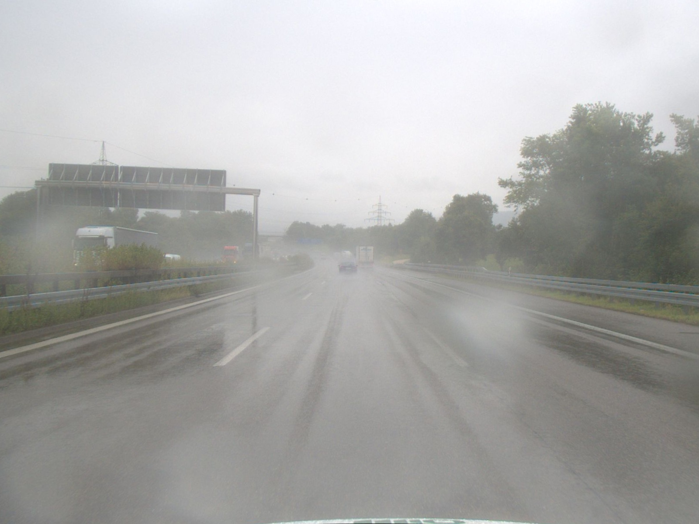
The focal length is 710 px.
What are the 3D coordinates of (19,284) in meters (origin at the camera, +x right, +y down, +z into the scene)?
(-7.51, 0.49, 16.32)

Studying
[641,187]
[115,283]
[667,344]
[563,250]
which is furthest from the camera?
[563,250]

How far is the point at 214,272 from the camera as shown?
125 feet

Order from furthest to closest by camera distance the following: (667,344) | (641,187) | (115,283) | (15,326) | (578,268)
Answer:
(641,187), (578,268), (115,283), (15,326), (667,344)

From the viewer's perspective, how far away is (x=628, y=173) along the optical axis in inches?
2104

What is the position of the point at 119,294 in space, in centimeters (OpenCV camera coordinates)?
(-644, 86, 2001)

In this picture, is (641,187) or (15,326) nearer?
(15,326)

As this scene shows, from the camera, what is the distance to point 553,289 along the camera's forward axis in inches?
1332

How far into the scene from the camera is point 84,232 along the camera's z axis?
58268mm

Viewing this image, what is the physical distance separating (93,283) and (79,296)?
3.04 m

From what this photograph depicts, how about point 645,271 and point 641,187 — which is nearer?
point 645,271

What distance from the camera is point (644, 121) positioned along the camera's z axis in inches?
2489

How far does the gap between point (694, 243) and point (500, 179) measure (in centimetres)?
3137

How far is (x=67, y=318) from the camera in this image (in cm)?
1702

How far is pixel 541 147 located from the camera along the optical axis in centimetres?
6578

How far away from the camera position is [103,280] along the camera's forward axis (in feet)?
66.3

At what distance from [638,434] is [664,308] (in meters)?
17.0

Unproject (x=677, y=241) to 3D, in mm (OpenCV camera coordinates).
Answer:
(20520, -1221, 43474)

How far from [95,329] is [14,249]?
6.42 meters

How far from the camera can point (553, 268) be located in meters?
54.0

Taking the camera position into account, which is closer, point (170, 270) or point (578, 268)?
point (170, 270)

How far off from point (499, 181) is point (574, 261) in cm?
2650

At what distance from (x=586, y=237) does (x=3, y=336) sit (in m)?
51.1
